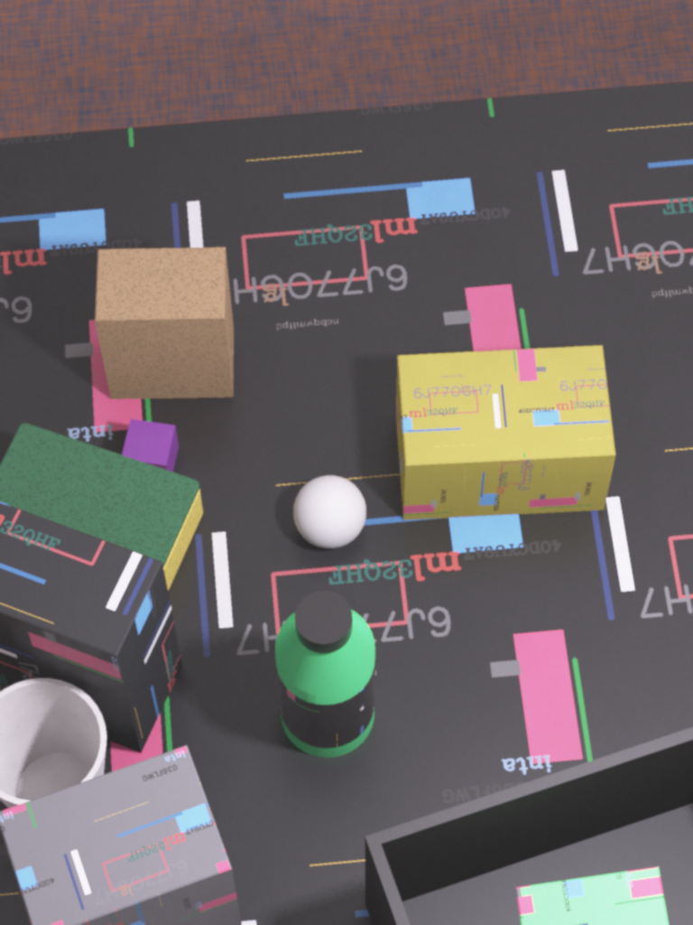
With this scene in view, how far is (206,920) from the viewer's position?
113.8 centimetres

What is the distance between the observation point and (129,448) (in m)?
1.348

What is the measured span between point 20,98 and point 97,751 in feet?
3.870

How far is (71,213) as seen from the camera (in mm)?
1457

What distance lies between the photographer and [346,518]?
4.318 feet

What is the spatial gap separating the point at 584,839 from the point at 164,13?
129.7 centimetres

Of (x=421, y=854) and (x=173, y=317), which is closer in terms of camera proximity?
(x=421, y=854)

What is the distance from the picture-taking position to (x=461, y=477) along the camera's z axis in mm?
1308

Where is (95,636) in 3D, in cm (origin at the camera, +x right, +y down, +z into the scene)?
(-12.9, 8.9, 116.6)

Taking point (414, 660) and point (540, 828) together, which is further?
point (414, 660)

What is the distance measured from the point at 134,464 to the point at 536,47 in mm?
1106

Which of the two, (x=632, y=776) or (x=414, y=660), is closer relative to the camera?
(x=632, y=776)

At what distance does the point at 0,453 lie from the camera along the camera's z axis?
1378 mm

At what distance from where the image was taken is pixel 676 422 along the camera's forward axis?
1384mm

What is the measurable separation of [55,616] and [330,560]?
8.82 inches

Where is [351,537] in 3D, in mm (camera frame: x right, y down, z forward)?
(3, 44, 1327)

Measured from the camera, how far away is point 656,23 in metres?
2.315
